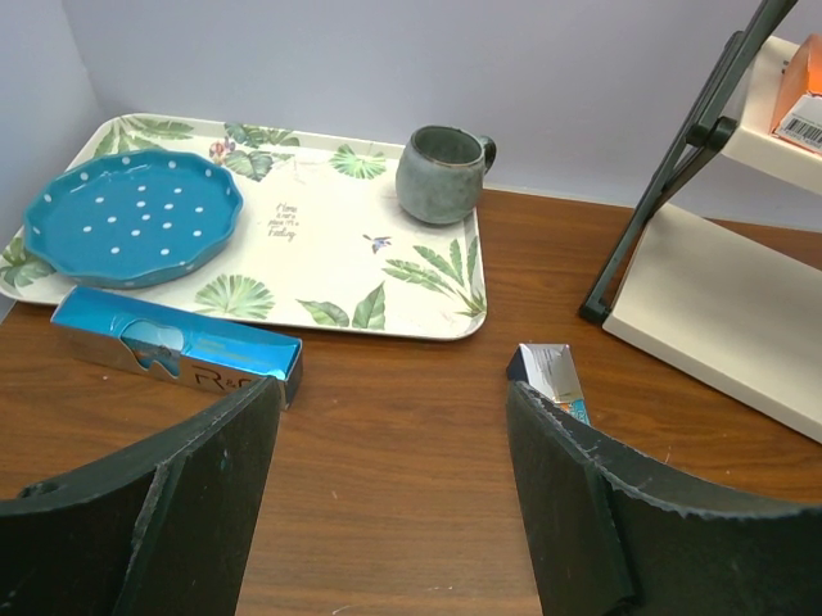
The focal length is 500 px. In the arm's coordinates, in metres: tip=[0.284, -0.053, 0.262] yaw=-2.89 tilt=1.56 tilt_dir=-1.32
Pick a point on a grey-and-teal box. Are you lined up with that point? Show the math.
Grey-and-teal box: pixel (121, 333)
Where the gripper would land, going straight down: (354, 591)
Offset right in the picture ≈ -0.193 m
Offset up in the picture ≈ 0.160 m
Picture right, in the arm's axes = (cos(yaw), sin(yaw)) = (cos(-2.89), sin(-2.89)) = (-0.969, -0.249)
Picture up, in the arm's axes = (-sin(yaw), cos(yaw)) = (0.249, -0.969)
Move = offset right × picture right + offset up × picture up = -0.193 × (-0.969, -0.249) + 0.160 × (0.249, -0.969) = (0.227, -0.107) m
New position = tip + move = (0.284, -0.053) + (0.227, -0.107) = (0.511, -0.160) m
Length of the move = √(0.227² + (-0.107)²) = 0.251 m
Lined up (within 0.02 m)? 0.251 ≥ 0.02, so no
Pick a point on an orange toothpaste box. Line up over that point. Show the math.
Orange toothpaste box: pixel (798, 114)
Where the gripper would land, going straight down: (354, 591)
Offset right in the picture ≈ 0.262 m
Offset up in the picture ≈ 0.234 m
Picture right, in the arm's axes = (cos(yaw), sin(yaw)) = (cos(-2.89), sin(-2.89)) = (-0.969, -0.249)
Picture up, in the arm's axes = (-sin(yaw), cos(yaw)) = (0.249, -0.969)
Move = offset right × picture right + offset up × picture up = 0.262 × (-0.969, -0.249) + 0.234 × (0.249, -0.969) = (-0.196, -0.292) m
New position = tip + move = (0.284, -0.053) + (-0.196, -0.292) = (0.088, -0.345) m
Length of the move = √((-0.196)² + (-0.292)²) = 0.352 m
Lined up before moving (within 0.02 m)? 0.352 ≥ 0.02, so no
